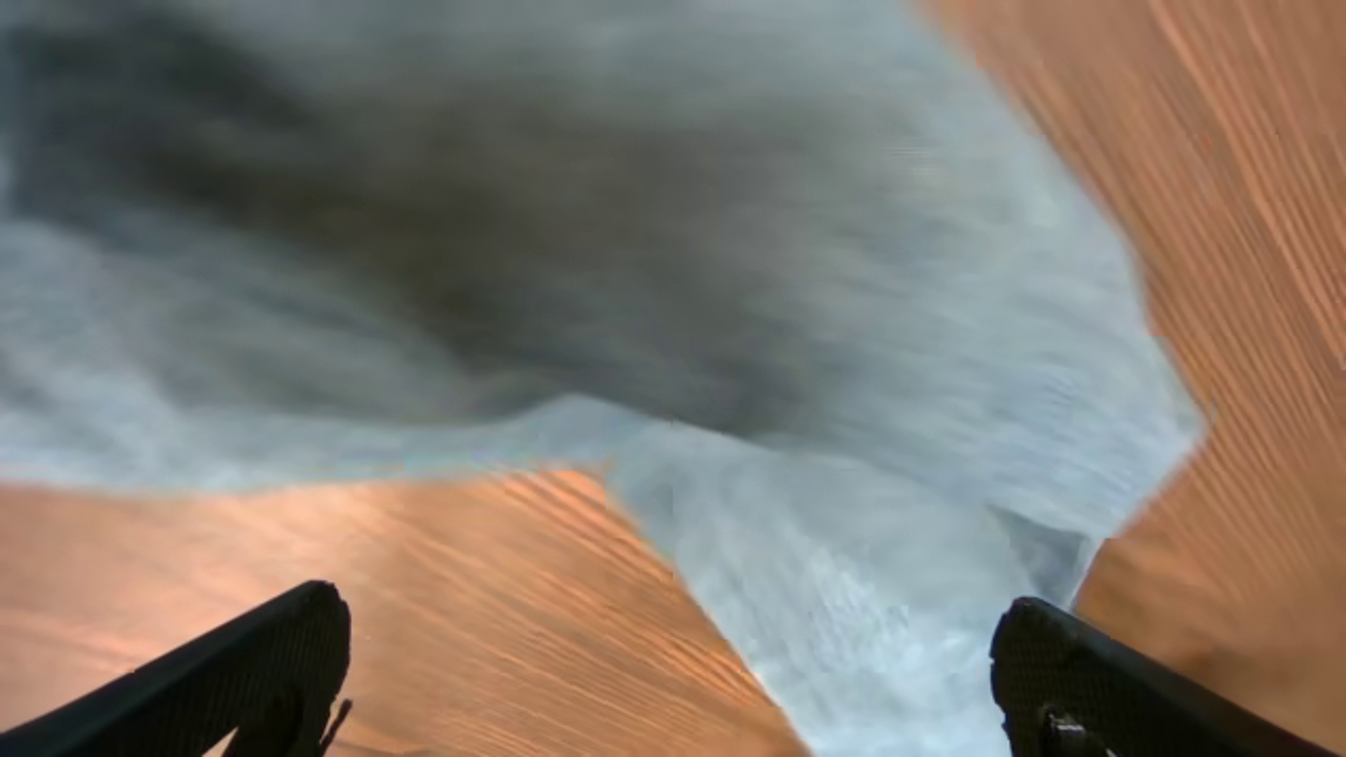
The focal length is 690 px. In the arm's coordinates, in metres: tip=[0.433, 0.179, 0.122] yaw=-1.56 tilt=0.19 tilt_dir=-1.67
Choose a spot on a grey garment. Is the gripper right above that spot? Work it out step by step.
Grey garment: at (680, 240)
Spot straight below the gripper: (595, 300)
Error right in the picture: about 0.026 m
Error up in the picture: about 0.017 m
Picture right, in the arm's axes = (cos(yaw), sin(yaw)) = (cos(-1.56), sin(-1.56)) = (0.011, -1.000)
Picture up, in the arm's axes = (-sin(yaw), cos(yaw)) = (1.000, 0.011)
Move = error right * picture right + error up * picture up = 0.026 * (0.011, -1.000) + 0.017 * (1.000, 0.011) = (0.017, -0.026) m
Target = tip + move = (0.433, 0.179) + (0.017, -0.026) = (0.450, 0.153) m
Length of the move = sqrt(0.017^2 + (-0.026)^2) = 0.031 m
Lined up (within 0.02 m)? 0.031 >= 0.02, so no
